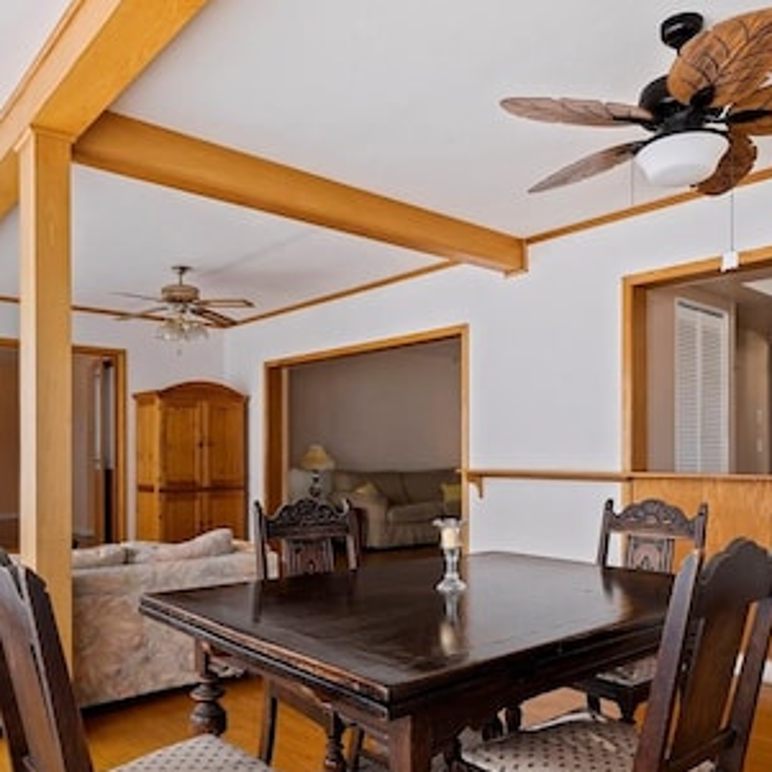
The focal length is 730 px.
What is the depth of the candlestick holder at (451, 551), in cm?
202.9
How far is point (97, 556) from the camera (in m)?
3.275
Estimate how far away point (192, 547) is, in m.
3.523
